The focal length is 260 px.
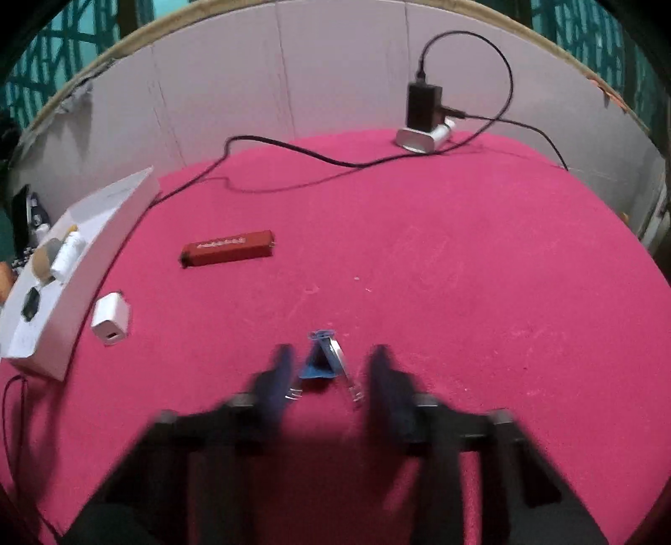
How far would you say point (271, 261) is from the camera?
7.19 inches

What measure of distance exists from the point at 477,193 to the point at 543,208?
0.085 metres

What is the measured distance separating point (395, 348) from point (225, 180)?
11.19 inches

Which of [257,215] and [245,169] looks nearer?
[257,215]

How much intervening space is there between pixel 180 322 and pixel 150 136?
365mm

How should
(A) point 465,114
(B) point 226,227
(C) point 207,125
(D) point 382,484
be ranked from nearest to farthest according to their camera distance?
1. (D) point 382,484
2. (B) point 226,227
3. (A) point 465,114
4. (C) point 207,125

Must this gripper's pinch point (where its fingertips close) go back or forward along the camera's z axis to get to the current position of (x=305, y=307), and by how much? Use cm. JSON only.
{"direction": "forward", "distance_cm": 2.4}

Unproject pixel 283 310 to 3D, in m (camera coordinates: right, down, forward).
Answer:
(-0.030, 0.016, 0.154)

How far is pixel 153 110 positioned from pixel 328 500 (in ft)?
1.650

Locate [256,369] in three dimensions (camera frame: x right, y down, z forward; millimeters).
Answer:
(-41, 46, 130)

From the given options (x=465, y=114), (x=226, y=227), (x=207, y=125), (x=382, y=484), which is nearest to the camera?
(x=382, y=484)

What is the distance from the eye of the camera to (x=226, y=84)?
275mm

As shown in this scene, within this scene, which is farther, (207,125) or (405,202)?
(207,125)

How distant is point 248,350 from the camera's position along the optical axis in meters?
0.138

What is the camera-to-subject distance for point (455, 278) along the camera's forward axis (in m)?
0.158

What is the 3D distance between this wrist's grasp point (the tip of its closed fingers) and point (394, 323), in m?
0.038

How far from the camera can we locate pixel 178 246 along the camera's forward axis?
0.209 metres

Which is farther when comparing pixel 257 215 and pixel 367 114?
pixel 367 114

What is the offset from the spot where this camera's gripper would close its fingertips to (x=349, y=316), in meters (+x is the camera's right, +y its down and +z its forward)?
(0.009, -0.017, 0.018)

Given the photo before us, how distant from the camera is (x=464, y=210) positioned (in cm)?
20.7

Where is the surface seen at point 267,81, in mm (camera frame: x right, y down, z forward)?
(-97, -298, 287)

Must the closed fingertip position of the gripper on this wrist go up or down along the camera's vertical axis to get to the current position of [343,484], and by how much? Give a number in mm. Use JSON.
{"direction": "down", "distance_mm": 52}

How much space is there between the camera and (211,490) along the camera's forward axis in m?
0.042

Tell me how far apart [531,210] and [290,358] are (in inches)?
10.59

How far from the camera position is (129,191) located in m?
0.289

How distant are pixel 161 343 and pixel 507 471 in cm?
19.1

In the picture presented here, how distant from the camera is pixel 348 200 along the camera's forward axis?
0.227m
